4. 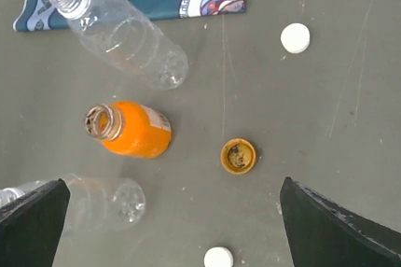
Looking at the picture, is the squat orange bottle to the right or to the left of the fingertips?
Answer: left
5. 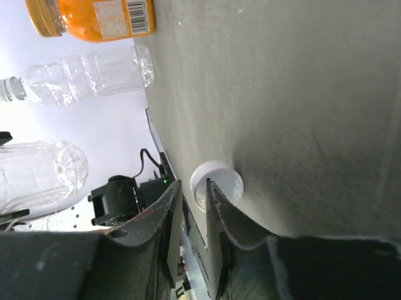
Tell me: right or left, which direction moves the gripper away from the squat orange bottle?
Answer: right
